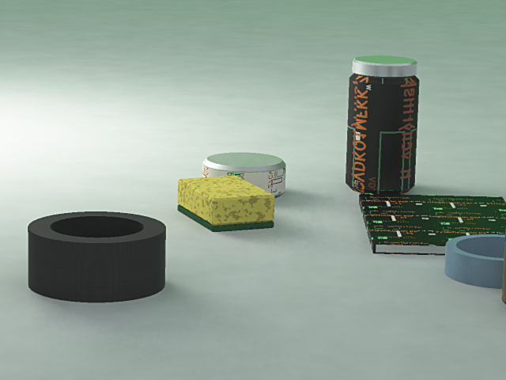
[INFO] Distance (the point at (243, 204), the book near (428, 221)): 0.2 m.
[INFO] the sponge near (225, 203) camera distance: 1.6 m.
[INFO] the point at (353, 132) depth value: 1.8 m.
